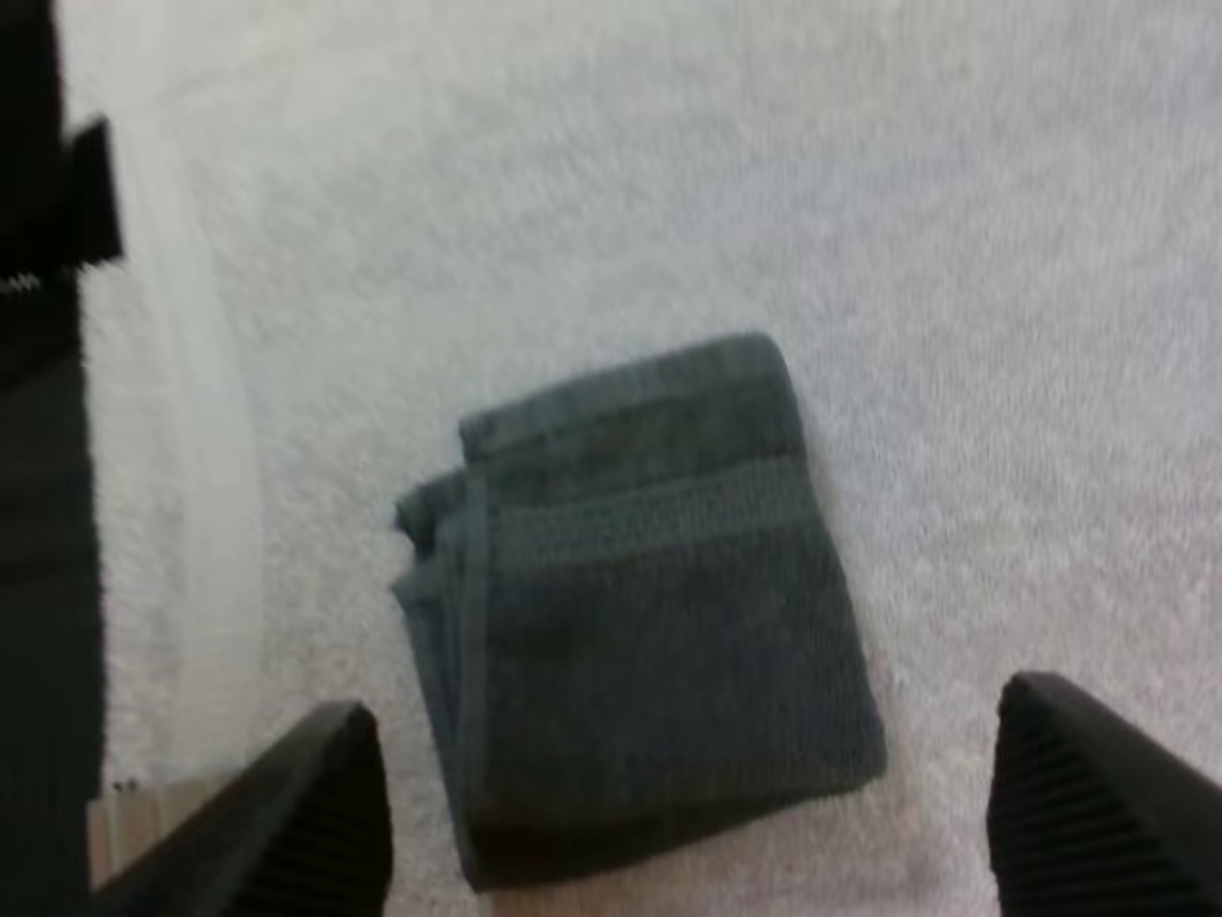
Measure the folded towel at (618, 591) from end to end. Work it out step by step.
Physical size: about 16.4 cm
Opposite edges: (562, 385), (686, 842)
Size in the image = sqrt((686 - 562)^2 + (842 - 385)^2) = 474 px
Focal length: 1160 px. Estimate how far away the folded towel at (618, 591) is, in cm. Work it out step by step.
Depth = focal length * physical size / size in the image = 1160 * 16.4 / 474 = 40.1 cm
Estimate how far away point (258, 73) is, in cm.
51.1
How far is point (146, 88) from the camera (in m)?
0.522
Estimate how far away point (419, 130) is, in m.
0.486
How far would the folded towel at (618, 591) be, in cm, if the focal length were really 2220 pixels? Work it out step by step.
Depth = focal length * physical size / size in the image = 2220 * 16.4 / 474 = 76.8 cm
